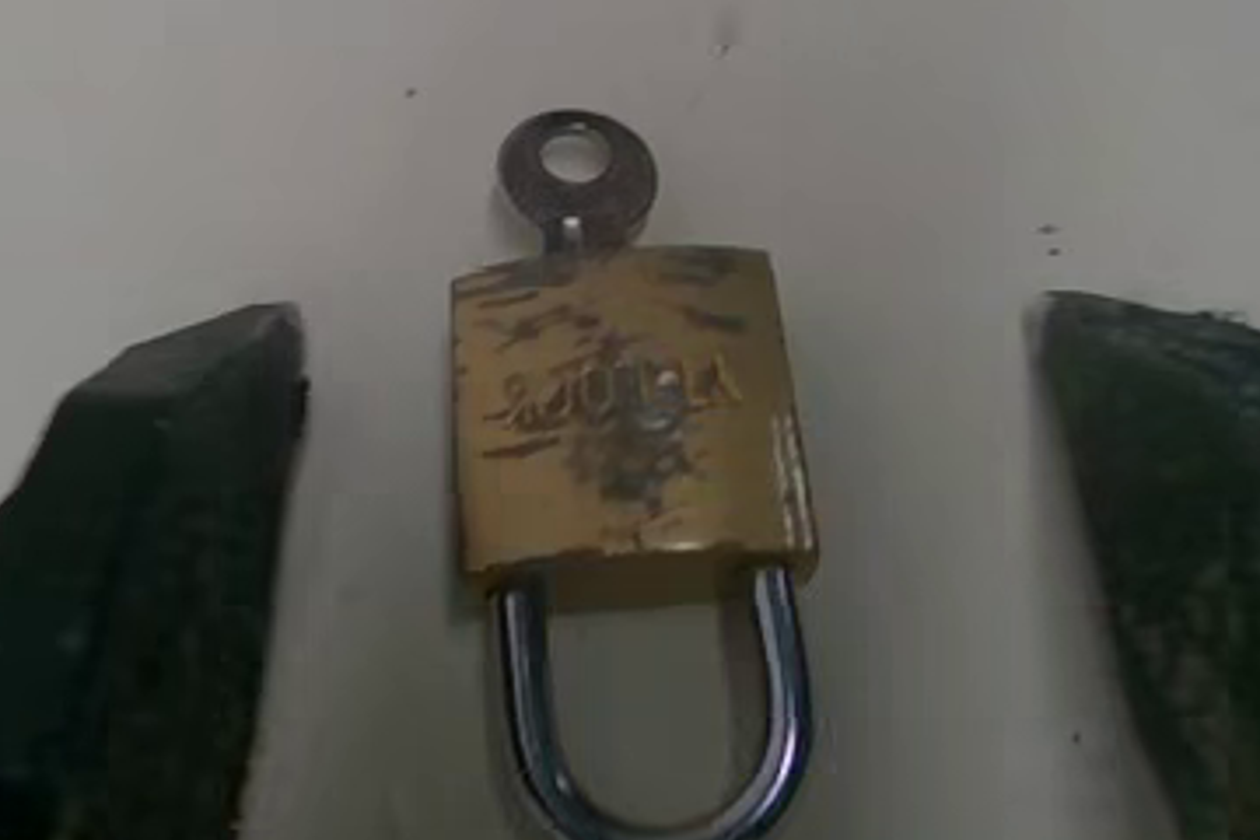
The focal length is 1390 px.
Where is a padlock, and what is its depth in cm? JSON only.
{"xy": [631, 456], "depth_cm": 9.0}
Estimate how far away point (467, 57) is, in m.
0.12
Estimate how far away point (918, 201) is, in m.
0.11
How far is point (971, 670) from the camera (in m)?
0.09
